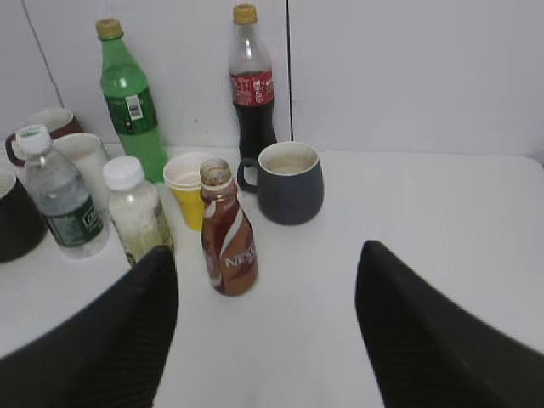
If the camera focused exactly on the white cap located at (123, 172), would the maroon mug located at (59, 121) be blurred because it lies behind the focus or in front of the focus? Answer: behind the focus
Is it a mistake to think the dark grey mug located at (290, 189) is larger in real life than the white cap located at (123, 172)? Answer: no
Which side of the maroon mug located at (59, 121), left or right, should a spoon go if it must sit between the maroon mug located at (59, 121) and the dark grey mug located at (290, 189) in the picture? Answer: right
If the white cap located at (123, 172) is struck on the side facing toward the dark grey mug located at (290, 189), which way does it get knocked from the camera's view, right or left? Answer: left
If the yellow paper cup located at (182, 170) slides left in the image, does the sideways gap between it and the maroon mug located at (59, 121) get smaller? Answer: yes
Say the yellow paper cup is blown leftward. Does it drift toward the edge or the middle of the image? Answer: the edge
